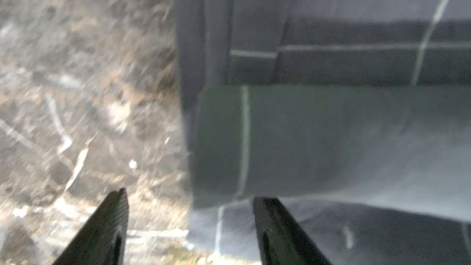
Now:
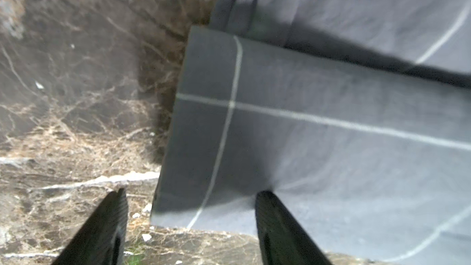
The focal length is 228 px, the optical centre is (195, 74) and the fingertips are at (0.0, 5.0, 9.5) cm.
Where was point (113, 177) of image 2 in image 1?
[185, 231]
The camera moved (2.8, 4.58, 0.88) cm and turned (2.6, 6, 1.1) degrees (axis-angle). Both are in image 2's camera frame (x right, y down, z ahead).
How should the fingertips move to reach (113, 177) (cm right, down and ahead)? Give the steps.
Match in image 1: (185, 231)
Lens distortion: small
Corrected for the turn = (185, 231) rotated by (-2.6, -6, -1.1) degrees = (163, 249)
Shift in y = 249 - 177 = 72 px
Pixels from centre = 249 - 74 = 175 px
Depth = (focal length · move down - pixels from centre · move ahead) / shift = (228 · 4.58 - 175 · 0.88) / 72 = (1044.24 - 154) / 72 = 890.24 / 72 = 12.4 cm
Right of the camera ≈ -4.4 cm
Down from the camera ≈ 5.2 cm
Offset = (right, down, depth) - fingertips = (-4.4, 5.2, 12.4) - (0.0, 5.0, 9.5) = (-4.4, 0.2, 2.9) cm
Would closing now pinch that exact spot? no
